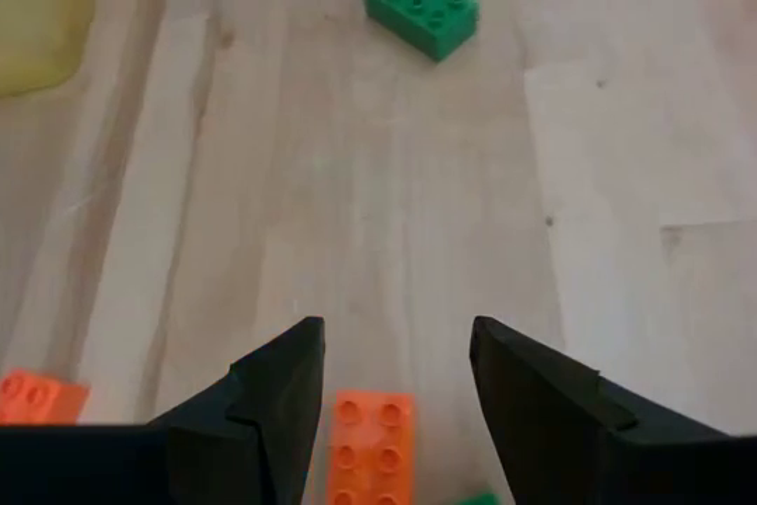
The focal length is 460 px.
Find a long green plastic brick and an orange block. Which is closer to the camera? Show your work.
Long green plastic brick: at (435, 23), depth: about 24.5 cm
Orange block: at (373, 434), depth: about 17.2 cm
Depths: 17.2 < 24.5
Answer: orange block
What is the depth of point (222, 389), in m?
0.067
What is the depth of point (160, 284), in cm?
23.9
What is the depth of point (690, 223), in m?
0.196
